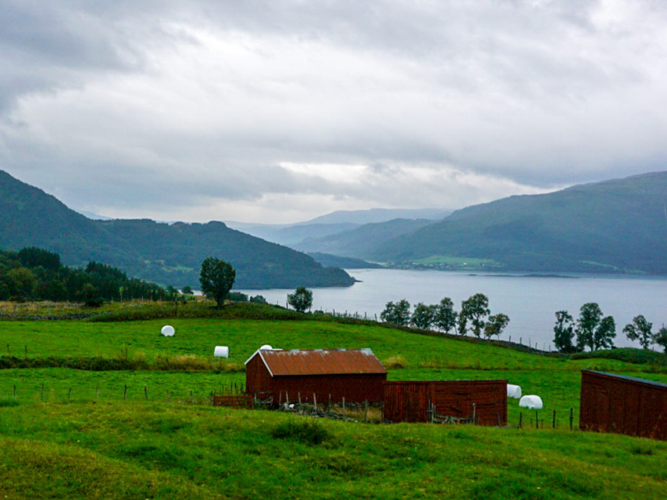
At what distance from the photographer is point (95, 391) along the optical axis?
104ft

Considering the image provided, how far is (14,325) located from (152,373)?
80.3ft

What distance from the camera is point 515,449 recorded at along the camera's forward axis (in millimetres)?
21543

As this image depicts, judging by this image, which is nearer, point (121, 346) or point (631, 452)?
point (631, 452)

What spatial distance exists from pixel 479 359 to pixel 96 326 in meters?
40.0

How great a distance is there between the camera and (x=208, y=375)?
144 ft

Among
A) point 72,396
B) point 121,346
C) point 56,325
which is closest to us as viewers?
point 72,396

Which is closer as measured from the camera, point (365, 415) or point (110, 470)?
point (110, 470)

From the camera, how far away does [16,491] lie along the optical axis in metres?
13.2

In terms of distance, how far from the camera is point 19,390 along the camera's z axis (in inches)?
1199

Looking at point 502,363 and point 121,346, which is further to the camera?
point 502,363

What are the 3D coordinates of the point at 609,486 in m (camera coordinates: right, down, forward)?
(7.20, 6.33, 18.24)

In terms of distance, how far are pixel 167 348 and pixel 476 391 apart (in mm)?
30983

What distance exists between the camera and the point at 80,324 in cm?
6353

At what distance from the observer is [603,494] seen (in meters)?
17.5

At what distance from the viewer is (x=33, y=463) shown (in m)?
14.7

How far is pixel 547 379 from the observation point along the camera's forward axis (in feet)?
173

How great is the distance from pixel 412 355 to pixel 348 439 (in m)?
44.2

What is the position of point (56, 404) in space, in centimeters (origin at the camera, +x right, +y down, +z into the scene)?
(-1113, 627, 2343)

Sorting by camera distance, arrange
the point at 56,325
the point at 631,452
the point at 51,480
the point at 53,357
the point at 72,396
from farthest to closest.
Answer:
the point at 56,325 > the point at 53,357 > the point at 72,396 > the point at 631,452 > the point at 51,480

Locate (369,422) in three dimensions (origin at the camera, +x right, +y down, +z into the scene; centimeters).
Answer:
(140, 778, 2876)

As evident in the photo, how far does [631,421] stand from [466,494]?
713 inches

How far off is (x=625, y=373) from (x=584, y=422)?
104 ft
